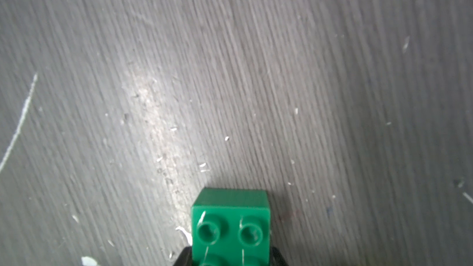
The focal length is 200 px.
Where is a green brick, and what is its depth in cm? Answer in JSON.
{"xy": [230, 212], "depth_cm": 7.6}
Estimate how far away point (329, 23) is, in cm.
8.1
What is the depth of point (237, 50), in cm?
8.7
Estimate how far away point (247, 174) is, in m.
0.093
